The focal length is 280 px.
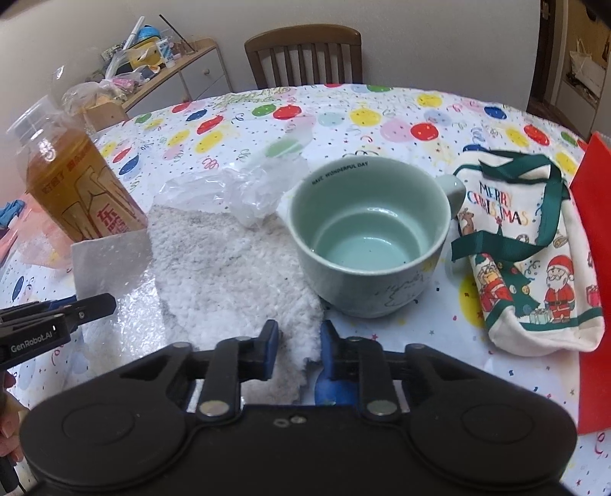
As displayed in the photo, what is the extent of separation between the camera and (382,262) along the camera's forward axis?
0.639 ft

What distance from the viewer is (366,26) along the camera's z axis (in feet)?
2.417

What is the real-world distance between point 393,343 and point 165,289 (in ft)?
0.546

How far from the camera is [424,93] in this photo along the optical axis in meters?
0.356

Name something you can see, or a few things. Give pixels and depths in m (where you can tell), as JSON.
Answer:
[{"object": "pale green mug", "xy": [370, 237], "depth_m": 0.201}, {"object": "red box", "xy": [597, 369]}]

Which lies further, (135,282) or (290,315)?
(135,282)

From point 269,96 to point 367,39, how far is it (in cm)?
70.4

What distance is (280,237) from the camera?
0.207m

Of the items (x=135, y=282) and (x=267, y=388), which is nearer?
(x=267, y=388)

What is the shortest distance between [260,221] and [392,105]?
279 millimetres

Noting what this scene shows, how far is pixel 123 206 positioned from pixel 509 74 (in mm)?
1280

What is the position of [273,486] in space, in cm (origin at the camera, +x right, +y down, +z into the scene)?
(-0.4, 3.7, 3.6)

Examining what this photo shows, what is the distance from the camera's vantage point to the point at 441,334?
0.545ft

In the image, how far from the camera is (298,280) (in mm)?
184

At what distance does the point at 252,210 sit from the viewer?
0.663ft

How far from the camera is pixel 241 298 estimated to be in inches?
7.35

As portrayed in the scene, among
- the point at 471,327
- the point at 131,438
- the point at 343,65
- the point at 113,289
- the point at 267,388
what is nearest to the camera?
the point at 131,438

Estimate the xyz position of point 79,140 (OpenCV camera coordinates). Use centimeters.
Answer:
(-16.0, -8.7, 14.6)
